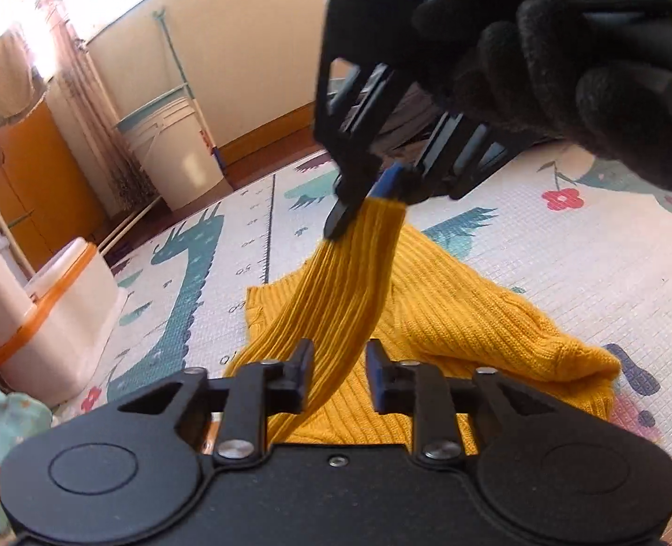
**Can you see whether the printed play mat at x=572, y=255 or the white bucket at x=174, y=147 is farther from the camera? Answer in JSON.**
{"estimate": "white bucket"}

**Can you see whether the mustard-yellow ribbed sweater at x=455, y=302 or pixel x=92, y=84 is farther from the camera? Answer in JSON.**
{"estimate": "pixel x=92, y=84"}

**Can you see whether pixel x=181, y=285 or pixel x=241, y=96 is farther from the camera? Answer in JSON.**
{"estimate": "pixel x=241, y=96"}

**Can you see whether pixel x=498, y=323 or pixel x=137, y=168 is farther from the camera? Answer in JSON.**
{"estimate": "pixel x=137, y=168"}

